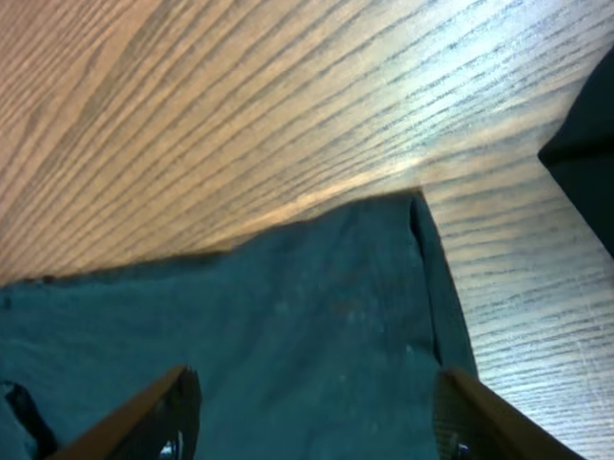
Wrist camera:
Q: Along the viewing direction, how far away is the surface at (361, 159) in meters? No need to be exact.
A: 0.19
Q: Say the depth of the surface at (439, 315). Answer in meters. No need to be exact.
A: 0.20
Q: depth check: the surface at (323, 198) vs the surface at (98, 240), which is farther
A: surface at (98, 240)
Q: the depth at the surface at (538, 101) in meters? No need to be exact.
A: 0.15
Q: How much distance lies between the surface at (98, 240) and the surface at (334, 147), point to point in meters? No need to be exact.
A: 0.18
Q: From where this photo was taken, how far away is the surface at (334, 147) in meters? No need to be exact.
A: 0.20
